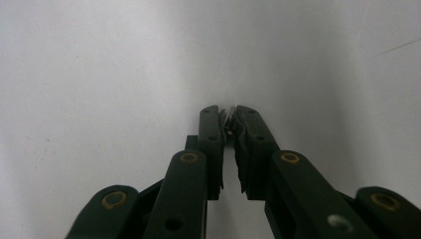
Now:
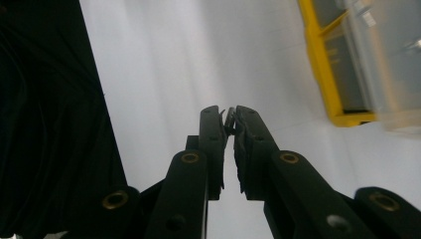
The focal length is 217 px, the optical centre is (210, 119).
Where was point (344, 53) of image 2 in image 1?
out of view
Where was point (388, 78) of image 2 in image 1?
out of view
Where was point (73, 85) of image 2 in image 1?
out of view
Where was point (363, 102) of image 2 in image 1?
out of view
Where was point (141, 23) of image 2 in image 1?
out of view
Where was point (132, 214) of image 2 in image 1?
on the gripper
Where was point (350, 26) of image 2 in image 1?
out of view
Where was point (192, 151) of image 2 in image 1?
on the gripper
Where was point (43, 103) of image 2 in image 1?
out of view
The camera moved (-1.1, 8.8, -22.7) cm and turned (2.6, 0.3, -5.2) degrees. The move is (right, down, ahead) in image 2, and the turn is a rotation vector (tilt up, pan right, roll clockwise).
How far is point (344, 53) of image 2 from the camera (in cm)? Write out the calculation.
Same point in image 1: out of view, so can't triangulate
Depth ≈ 27.4 cm
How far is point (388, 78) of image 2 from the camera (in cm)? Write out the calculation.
Same point in image 1: out of view, so can't triangulate
Depth ≈ 21.8 cm
